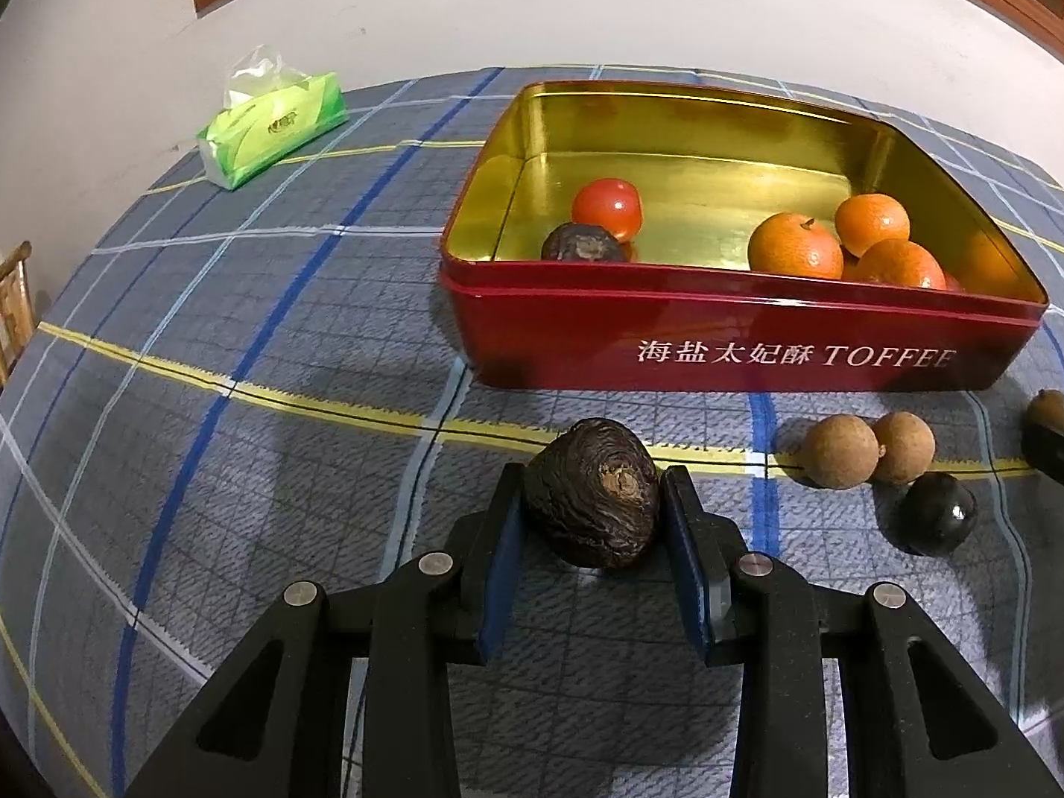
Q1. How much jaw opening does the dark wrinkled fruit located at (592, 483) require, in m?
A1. 0.032 meters.

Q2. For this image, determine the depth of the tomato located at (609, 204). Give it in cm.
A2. 18.3 centimeters.

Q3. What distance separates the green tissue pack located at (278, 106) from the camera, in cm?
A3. 27.6 centimeters.

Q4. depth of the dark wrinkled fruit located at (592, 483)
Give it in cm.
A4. 10.1 centimeters.

